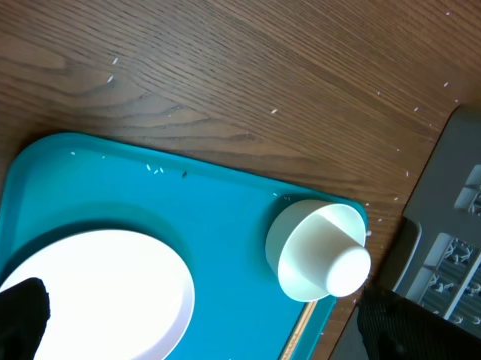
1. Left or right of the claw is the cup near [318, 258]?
Right
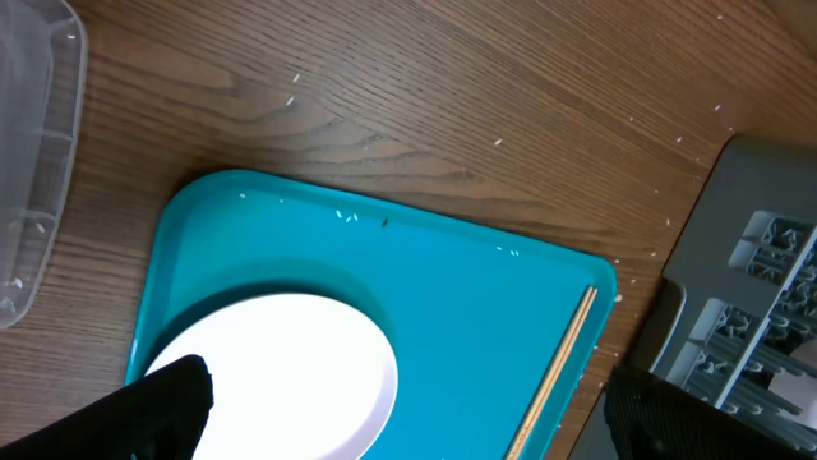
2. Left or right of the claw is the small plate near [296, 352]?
Left
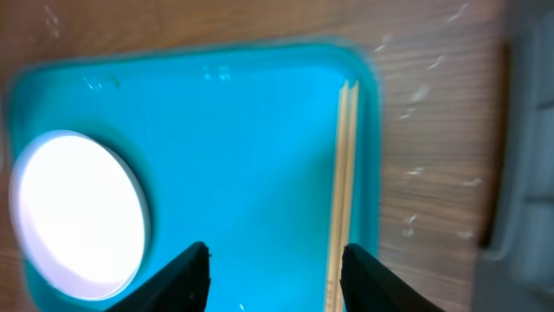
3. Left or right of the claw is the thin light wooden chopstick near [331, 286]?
Right
